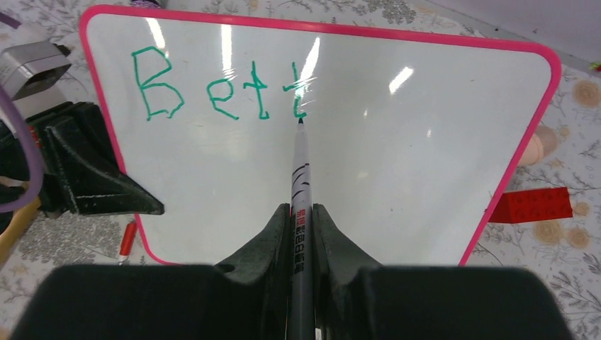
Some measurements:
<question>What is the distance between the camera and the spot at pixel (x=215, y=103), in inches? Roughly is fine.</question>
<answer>Its depth is about 10 in.</answer>
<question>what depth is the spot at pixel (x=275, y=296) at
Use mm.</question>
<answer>72 mm, roughly.</answer>
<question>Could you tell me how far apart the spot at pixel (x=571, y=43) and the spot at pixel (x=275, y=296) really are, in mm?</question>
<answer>571 mm or so.</answer>
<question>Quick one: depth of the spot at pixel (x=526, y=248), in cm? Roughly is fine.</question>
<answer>The depth is 40 cm.</answer>
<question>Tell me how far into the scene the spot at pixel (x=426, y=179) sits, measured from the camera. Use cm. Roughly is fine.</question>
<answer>Close to 25 cm.</answer>
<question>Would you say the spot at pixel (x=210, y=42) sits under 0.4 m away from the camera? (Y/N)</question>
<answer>Y</answer>
